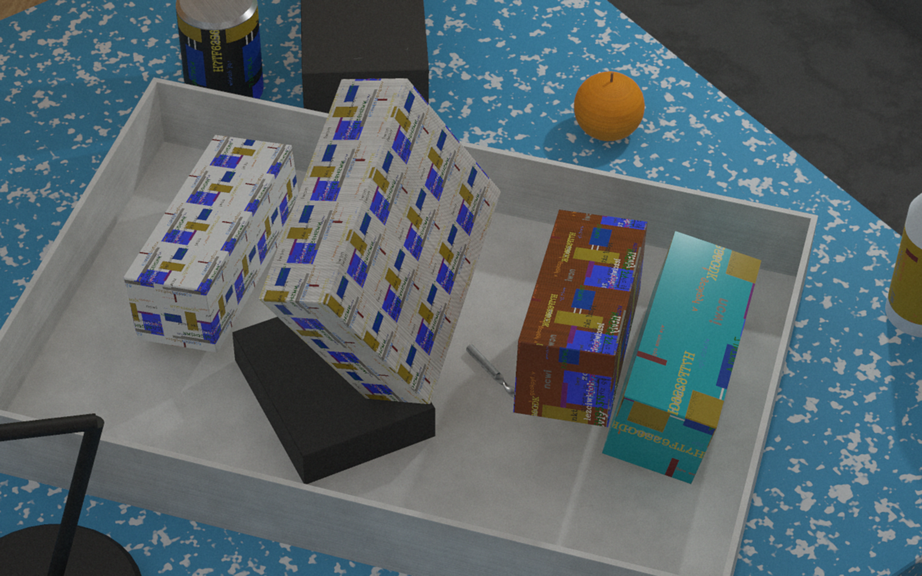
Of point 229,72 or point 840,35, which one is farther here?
point 840,35

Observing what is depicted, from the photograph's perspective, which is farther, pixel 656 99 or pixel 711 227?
pixel 656 99

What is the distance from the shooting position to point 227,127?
6.025ft

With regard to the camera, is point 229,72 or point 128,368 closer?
point 128,368

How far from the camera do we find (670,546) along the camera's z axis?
1566 mm

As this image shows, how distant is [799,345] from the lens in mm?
1715

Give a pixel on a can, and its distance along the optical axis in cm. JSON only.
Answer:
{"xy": [221, 45], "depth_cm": 183.8}

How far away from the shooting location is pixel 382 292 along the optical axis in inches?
59.93

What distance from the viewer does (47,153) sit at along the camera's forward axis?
1865mm

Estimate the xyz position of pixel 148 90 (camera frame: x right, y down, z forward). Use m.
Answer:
(-0.278, -0.176, 1.813)

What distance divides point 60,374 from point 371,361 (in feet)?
0.977

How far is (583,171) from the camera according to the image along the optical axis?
68.86 inches

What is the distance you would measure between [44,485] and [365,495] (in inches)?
9.96

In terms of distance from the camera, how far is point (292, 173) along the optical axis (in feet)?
5.826

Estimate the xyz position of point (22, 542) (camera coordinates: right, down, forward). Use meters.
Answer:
(-0.332, 0.193, 1.542)

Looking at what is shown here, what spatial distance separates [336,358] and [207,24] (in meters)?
0.417

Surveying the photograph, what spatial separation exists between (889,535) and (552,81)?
1.920 feet

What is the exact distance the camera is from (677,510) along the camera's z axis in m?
1.590
